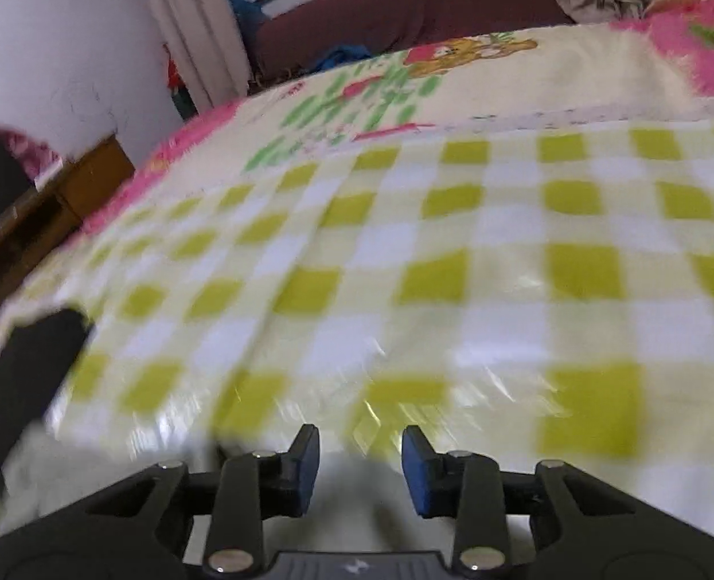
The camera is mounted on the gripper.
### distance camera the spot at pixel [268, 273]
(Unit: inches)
15.6 in

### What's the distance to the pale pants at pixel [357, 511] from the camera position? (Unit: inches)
7.0 in

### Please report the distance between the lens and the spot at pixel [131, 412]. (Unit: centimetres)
30.5 cm

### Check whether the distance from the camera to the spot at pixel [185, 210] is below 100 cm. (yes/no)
Yes

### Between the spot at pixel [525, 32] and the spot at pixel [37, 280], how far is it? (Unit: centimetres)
130.3 cm

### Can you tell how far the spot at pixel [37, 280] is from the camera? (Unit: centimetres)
81.9 cm

